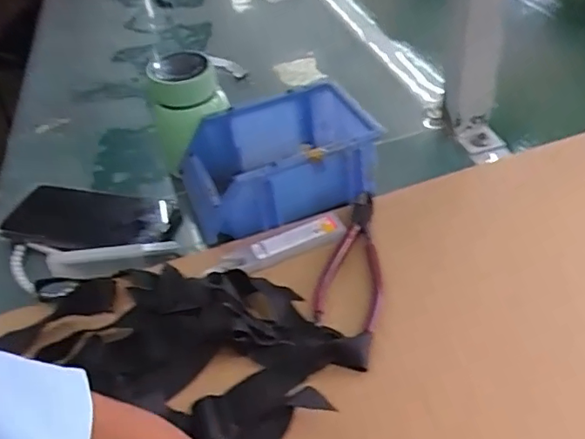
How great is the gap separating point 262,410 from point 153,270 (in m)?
0.177

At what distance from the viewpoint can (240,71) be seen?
2.547 ft

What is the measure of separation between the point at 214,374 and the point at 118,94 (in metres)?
0.523

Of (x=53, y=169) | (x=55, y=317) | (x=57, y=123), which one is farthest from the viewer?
(x=57, y=123)

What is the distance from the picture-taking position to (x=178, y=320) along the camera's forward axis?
40.1 centimetres

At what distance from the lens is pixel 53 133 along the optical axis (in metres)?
0.703

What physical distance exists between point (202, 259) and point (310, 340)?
137 mm

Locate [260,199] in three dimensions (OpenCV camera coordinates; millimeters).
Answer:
(-28, -18, 480)

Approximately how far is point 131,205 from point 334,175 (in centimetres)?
21.3

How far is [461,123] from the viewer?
23.75 inches

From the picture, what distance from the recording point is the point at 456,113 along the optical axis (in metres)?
0.597

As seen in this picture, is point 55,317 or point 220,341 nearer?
point 220,341

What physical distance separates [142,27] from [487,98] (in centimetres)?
70.9

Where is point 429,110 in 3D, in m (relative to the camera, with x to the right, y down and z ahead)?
(0.167, -0.133, 0.656)

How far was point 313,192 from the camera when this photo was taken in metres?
0.492

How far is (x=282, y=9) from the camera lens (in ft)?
4.123

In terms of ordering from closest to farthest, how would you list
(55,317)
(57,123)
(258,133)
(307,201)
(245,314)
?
1. (245,314)
2. (55,317)
3. (307,201)
4. (258,133)
5. (57,123)

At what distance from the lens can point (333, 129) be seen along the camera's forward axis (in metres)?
0.600

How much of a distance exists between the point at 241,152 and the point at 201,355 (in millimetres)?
247

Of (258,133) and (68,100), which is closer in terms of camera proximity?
(258,133)

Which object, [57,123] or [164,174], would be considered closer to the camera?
[164,174]

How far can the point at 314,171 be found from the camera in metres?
0.480

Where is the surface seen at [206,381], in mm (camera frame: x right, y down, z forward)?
(-60, 113, 383)
